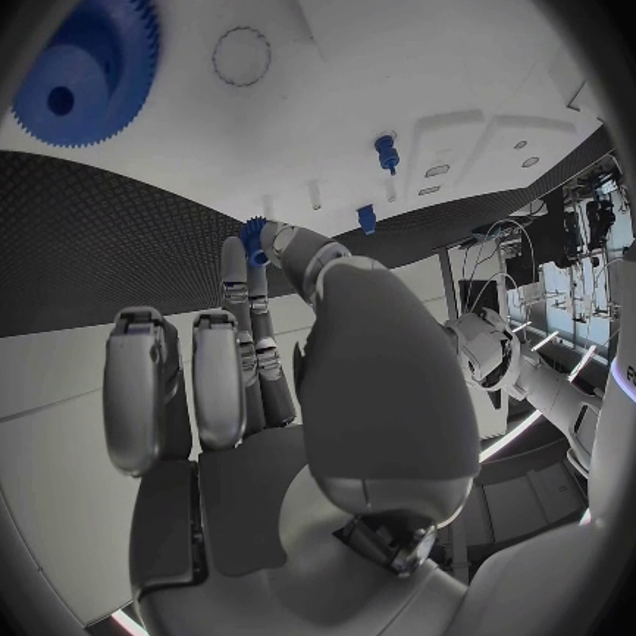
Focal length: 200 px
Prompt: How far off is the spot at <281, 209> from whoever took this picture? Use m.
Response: 0.184 m

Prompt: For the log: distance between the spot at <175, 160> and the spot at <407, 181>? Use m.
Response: 0.204 m

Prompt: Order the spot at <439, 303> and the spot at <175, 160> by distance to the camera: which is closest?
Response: the spot at <175, 160>

